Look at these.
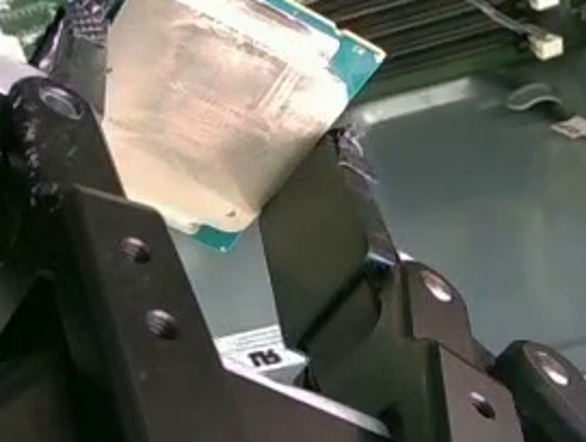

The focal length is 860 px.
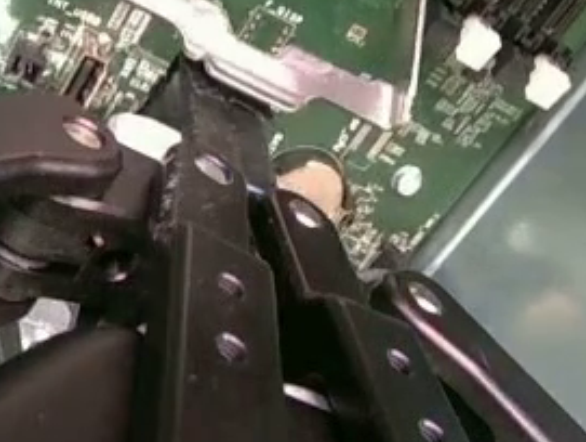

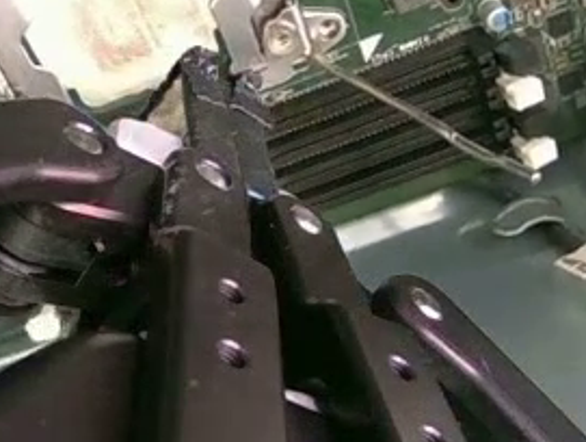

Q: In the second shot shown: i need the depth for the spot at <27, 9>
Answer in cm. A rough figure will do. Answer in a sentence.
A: The camera sees the spot at <27, 9> at a depth of 18cm.
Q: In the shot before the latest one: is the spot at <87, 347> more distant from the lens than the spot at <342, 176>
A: no
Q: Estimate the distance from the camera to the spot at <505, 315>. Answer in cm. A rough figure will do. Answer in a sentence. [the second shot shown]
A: The distance between the lens and the spot at <505, 315> is 21cm.
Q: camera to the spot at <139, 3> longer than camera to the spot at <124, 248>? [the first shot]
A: yes
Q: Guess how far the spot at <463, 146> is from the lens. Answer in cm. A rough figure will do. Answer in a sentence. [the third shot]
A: From the lens, the spot at <463, 146> is about 25cm away.
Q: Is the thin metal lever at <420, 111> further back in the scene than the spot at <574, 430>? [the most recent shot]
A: yes
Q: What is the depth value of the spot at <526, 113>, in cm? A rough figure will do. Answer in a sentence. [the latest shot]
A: In camera coordinates, the spot at <526, 113> has a depth of 23cm.
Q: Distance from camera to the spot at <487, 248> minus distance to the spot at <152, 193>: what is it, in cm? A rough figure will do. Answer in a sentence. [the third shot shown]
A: The extra depth of the spot at <487, 248> over the spot at <152, 193> is 13cm.
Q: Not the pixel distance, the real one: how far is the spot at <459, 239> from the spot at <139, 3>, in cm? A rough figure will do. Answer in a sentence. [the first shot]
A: A straight line from the spot at <459, 239> to the spot at <139, 3> would be 17cm long.
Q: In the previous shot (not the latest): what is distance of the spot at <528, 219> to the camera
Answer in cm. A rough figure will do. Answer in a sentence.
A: The image puts the spot at <528, 219> at a depth of 22cm.
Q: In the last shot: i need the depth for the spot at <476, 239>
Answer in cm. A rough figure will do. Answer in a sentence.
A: From where the picture was taken, the spot at <476, 239> is about 25cm away.
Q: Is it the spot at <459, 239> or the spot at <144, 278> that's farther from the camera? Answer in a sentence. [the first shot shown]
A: Ranking the spot at <459, 239> and the spot at <144, 278> by depth, the farther comes out as the spot at <459, 239>.
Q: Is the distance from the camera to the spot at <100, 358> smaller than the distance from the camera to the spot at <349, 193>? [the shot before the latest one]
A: yes
